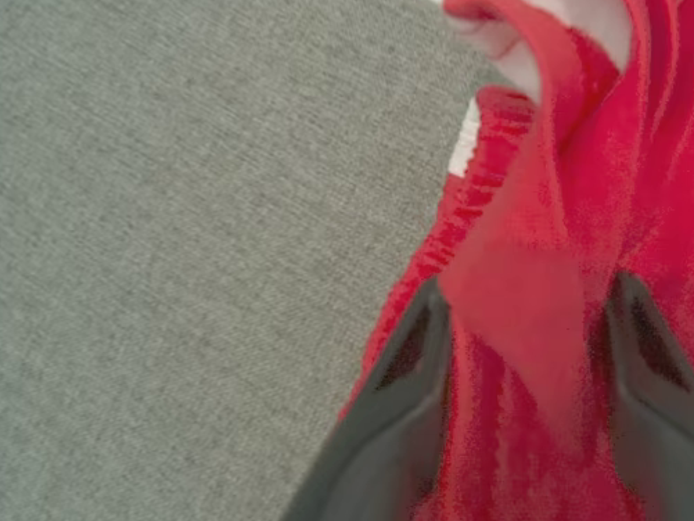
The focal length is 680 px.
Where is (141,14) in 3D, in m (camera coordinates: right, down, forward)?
(-0.052, -0.064, 0.190)

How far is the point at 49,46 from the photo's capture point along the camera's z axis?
20.0 cm

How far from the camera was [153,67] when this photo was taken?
187mm

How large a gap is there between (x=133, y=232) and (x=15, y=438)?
0.059 meters

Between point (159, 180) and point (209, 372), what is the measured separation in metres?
0.049

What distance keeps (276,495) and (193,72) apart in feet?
0.342

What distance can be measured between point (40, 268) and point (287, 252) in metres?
0.067

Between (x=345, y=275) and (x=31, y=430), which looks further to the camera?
(x=31, y=430)

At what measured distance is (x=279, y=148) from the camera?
0.561 feet

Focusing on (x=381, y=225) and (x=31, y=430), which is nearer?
(x=381, y=225)

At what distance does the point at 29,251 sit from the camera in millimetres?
194

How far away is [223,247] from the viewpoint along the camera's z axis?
0.173m

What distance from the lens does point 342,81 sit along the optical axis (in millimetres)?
167

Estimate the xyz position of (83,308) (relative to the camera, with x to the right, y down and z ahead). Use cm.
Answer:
(-6.3, 1.1, 18.6)

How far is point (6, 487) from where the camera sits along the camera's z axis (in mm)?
191

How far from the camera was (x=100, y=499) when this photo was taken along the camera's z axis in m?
0.180

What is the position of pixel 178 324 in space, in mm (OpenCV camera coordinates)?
(-39, 15, 176)

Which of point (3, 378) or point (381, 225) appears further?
point (3, 378)

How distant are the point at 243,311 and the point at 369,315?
3.1 cm

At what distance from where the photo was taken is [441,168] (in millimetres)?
155

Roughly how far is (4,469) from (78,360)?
34 mm
